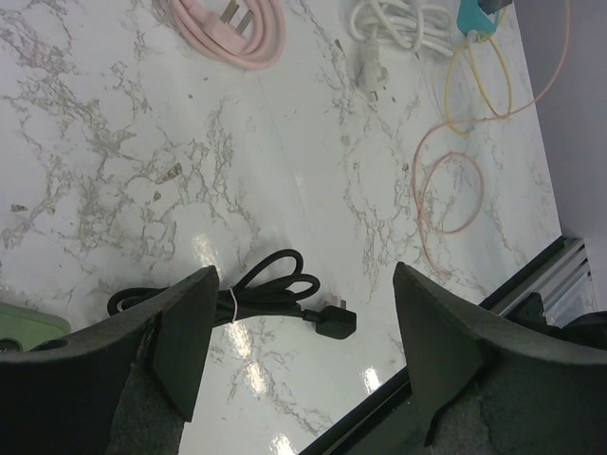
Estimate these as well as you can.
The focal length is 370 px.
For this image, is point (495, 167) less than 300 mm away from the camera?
nope
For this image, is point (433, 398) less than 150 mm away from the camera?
yep
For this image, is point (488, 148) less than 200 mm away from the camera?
nope
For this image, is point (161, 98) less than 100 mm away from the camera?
nope
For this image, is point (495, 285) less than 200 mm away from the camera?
nope
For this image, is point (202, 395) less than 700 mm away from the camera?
yep
